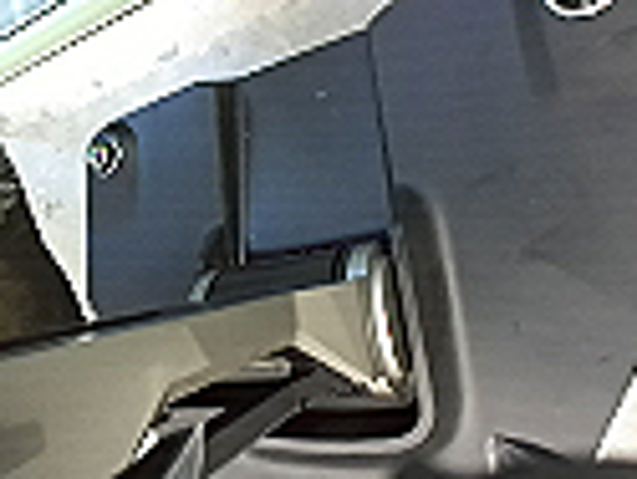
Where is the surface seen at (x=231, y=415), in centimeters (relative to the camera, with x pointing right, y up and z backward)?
(-4.5, -9.2, -23.8)

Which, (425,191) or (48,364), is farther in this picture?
(425,191)

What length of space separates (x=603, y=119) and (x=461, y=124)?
0.10 meters

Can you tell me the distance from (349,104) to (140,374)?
1.261 feet

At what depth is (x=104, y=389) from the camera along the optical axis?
0.16m

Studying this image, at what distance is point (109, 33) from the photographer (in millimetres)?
887

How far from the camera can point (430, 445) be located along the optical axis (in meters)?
0.39

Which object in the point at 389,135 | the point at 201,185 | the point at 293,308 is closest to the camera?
the point at 293,308

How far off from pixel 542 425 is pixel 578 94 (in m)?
0.27

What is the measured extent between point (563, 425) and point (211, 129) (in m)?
0.45

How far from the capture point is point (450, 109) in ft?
1.38

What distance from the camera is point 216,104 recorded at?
540mm

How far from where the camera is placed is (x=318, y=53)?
52.2 centimetres

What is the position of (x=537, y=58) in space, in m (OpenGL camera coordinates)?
(0.182, 0.152, -0.402)

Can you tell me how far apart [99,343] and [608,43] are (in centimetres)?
42.8

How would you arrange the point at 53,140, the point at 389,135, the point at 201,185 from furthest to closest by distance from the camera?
the point at 53,140 → the point at 201,185 → the point at 389,135

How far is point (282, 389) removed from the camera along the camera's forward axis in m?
0.28

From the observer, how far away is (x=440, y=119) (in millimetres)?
421

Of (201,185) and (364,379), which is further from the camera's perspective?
(201,185)

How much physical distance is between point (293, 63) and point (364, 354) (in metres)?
0.36

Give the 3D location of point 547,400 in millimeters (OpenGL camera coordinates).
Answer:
(176, -124, -371)

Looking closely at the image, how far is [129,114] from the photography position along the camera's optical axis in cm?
58.8
